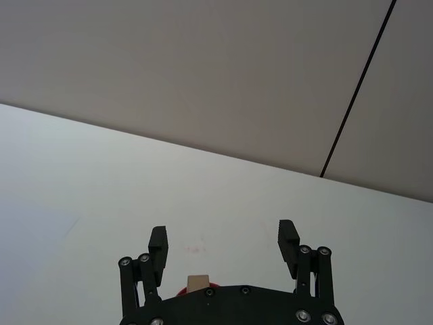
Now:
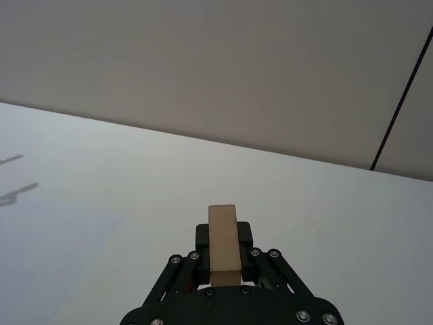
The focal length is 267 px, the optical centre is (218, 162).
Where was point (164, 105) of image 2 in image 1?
[128, 107]
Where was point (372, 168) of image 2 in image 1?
[321, 176]
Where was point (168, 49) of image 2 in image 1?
[133, 52]
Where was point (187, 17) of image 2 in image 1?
[152, 24]
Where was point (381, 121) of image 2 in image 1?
[329, 133]
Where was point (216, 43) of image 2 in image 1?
[180, 51]
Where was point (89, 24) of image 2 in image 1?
[51, 21]
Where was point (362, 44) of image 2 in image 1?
[312, 63]
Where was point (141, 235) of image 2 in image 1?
[96, 237]
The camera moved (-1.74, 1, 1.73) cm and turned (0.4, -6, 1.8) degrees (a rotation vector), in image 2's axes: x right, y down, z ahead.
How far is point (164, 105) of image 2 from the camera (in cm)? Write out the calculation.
Same point in image 1: (128, 107)
Lens distortion: small
Without the rotation = (128, 107) rotated by (-0.4, 6, -1.8) degrees = (157, 113)
Shift in y = 113 - 105 = 8 px, too small to triangulate
Depth by eye ≈ 44.4 cm
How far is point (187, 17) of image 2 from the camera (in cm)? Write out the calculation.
Same point in image 1: (152, 24)
Lens distortion: small
Without the rotation = (152, 24) rotated by (-0.4, 6, -1.8) degrees = (177, 31)
Shift in y = 31 - 17 = 14 px
Pixels from centre = 31 - 162 = -131 px
Depth = (focal length × move down - pixels from centre × move ahead) / shift = (267 × 1 - (-131) × 1.73) / 14 = (267 - (-226.63)) / 14 = 493.63 / 14 = 35.3 cm
